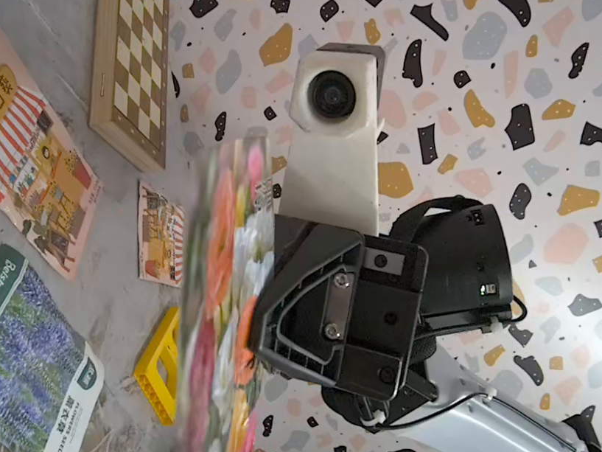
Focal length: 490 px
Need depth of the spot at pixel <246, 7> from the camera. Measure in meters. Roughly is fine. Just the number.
0.72
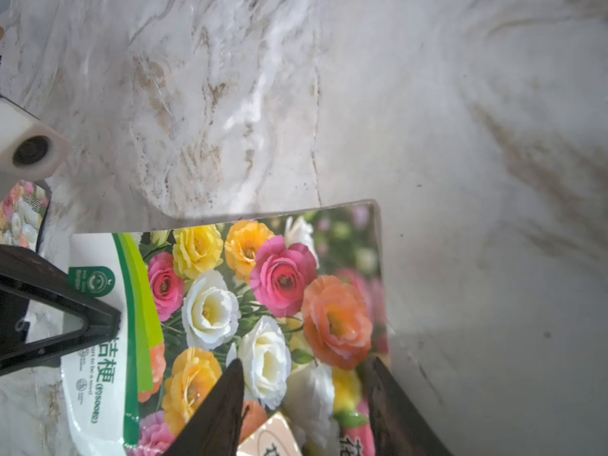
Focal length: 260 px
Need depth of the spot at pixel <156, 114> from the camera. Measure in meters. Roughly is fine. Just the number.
0.17
